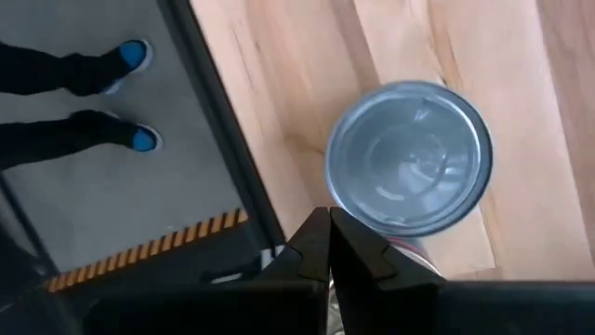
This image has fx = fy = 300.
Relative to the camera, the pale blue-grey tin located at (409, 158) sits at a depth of 15.7 cm.
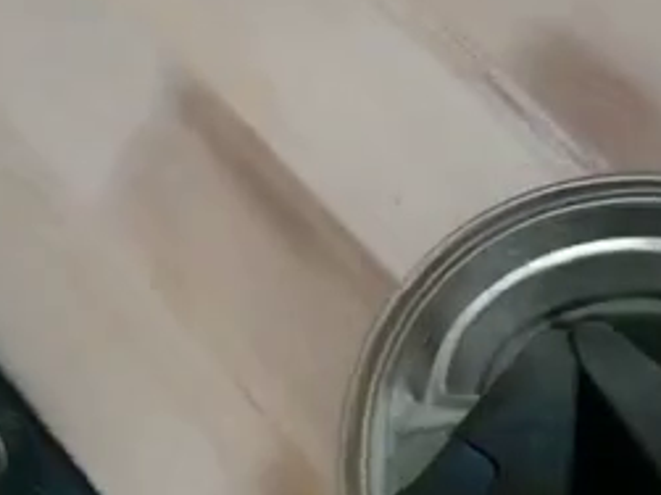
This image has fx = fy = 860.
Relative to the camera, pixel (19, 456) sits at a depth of 19.0 cm.
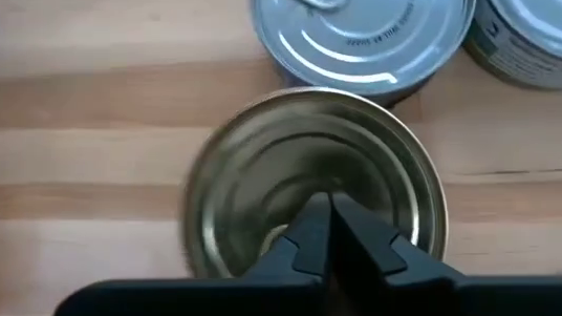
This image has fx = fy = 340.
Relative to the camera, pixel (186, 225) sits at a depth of 11.2 cm.
